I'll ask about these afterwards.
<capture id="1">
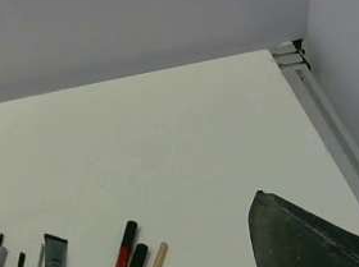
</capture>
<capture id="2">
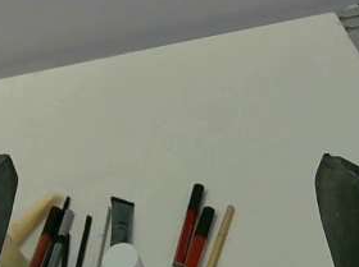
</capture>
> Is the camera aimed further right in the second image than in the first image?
no
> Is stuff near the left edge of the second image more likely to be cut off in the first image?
yes
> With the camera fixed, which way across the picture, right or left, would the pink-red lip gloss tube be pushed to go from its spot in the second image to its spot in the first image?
left
